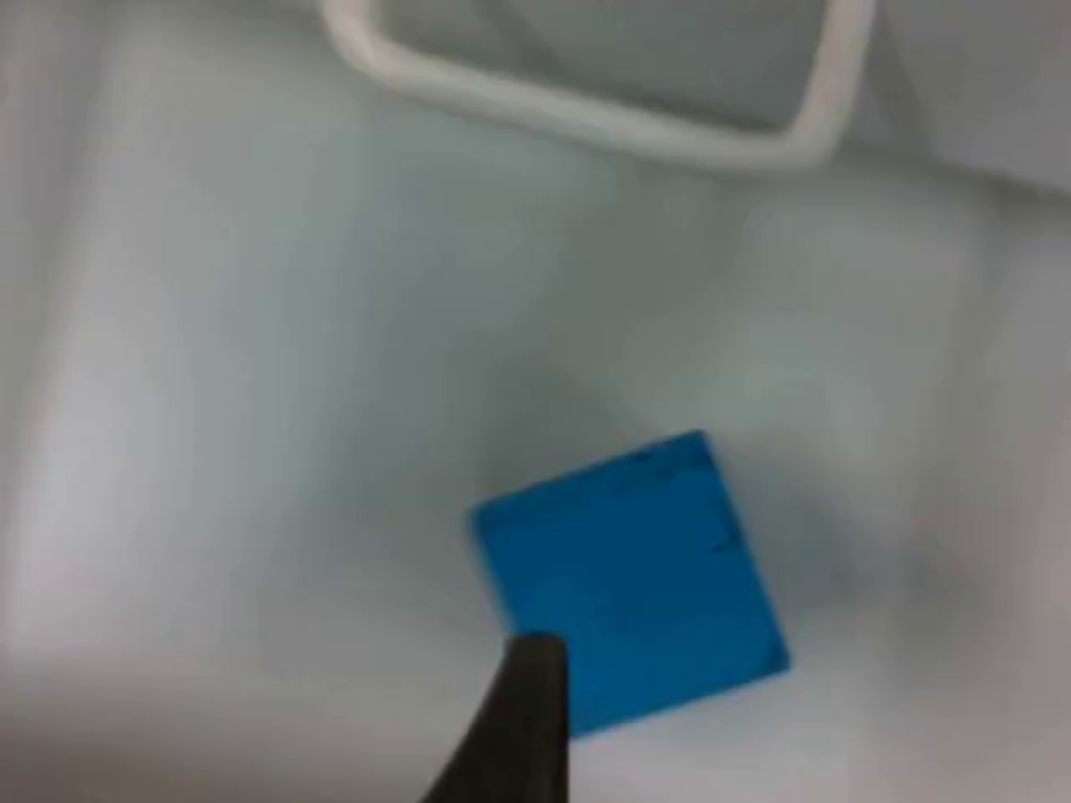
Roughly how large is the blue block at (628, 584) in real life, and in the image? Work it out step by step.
True span ≈ 4.8 cm
Endpoints: (588, 468), (670, 706)
Span in pixels = √((670 − 588)² + (706 − 468)²) = 252 px
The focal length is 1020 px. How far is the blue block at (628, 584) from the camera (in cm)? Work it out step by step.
Distance from the camera = focal length × true span / span in pixels = 1020 × 4.8 / 252 = 19.4 cm
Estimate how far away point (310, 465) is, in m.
0.263
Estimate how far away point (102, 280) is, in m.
0.271
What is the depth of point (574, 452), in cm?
26.4
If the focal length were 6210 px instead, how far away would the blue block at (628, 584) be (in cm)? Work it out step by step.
Distance from the camera = focal length × true span / span in pixels = 6210 × 4.8 / 252 = 118.3 cm
